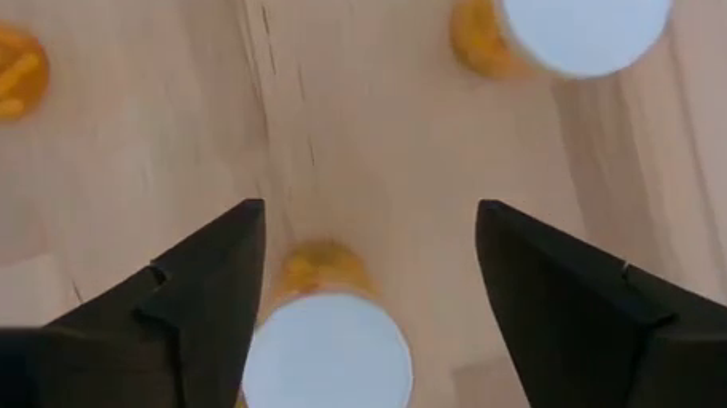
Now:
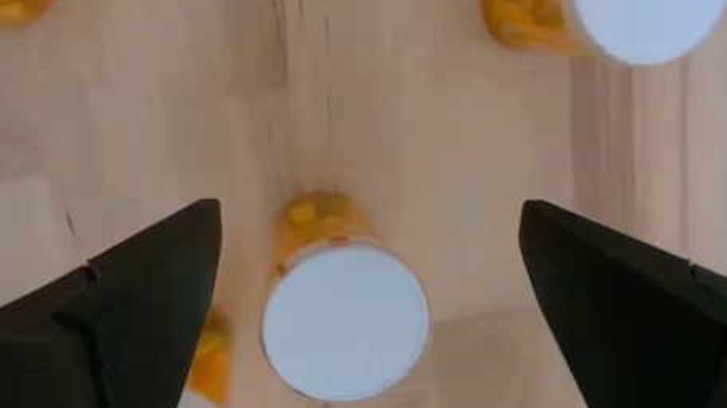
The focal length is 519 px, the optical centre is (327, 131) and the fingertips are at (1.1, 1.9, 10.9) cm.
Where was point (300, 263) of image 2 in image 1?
[275, 312]
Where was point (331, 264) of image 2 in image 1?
[302, 311]
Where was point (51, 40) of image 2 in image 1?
[49, 129]
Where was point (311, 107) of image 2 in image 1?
[295, 160]
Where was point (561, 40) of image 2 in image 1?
[512, 62]
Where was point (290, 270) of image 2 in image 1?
[264, 320]
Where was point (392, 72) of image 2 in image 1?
[371, 115]
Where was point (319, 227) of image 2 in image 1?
[306, 275]
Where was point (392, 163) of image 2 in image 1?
[383, 205]
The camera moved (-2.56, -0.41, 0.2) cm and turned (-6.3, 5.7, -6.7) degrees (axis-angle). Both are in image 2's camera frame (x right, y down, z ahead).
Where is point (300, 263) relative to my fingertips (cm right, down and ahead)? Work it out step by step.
In image 1: (275, 312)
Lens distortion: small
With the camera's turn undone = (275, 312) rotated by (6.3, -5.7, 6.7) degrees = (207, 243)
Parallax in x = 207 - 300 = -93 px
Pixels from centre = 207 - 327 = -120 px
Depth = (focal length * move right - pixels from centre * move ahead) / parallax = (519 * (-2.56) - (-120) * 0.2) / (-93) = (-1328.64 - (-24)) / (-93) = -1304.64 / (-93) = 14.0 cm
Right of the camera = (x - centre x) * depth / focal length = (300 - 327) * 14.0 / 519 = -0.7 cm
Down from the camera = (y - centre y) * depth / focal length = (263 - 131) * 14.0 / 519 = 3.6 cm
From the fingertips = (right, down, depth) - fingertips = (-0.7, 3.6, 14.0) - (1.1, 1.9, 10.9) = (-1.8, 1.7, 3.1) cm
If I closed now, would that point be between the fingertips? no
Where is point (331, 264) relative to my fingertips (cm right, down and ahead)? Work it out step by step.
In image 1: (302, 311)
Lens distortion: small
With the camera's turn undone = (302, 311) rotated by (6.3, -5.7, 6.7) degrees = (234, 244)
Parallax in x = 234 - 331 = -97 px
Pixels from centre = 234 - 327 = -93 px
Depth = (focal length * move right - pixels from centre * move ahead) / parallax = (519 * (-2.56) - (-93) * 0.2) / (-97) = (-1328.64 - (-18.6)) / (-97) = -1310.04 / (-97) = 13.5 cm
Right of the camera = (x - centre x) * depth / focal length = (331 - 327) * 13.5 / 519 = 0.1 cm
Down from the camera = (y - centre y) * depth / focal length = (264 - 131) * 13.5 / 519 = 3.5 cm
From the fingertips = (right, down, depth) - fingertips = (0.1, 3.5, 13.5) - (1.1, 1.9, 10.9) = (-1.0, 1.6, 2.6) cm
If I closed now, would that point be between the fingertips? no
